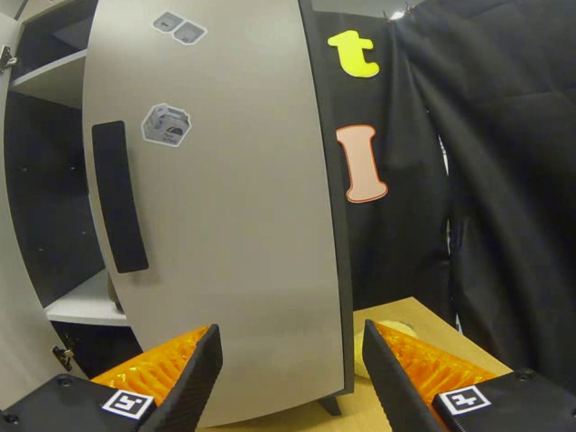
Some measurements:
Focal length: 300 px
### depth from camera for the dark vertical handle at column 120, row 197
0.238 m.

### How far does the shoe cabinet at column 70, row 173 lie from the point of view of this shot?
0.509 m.

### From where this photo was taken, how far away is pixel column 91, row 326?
0.471 m.

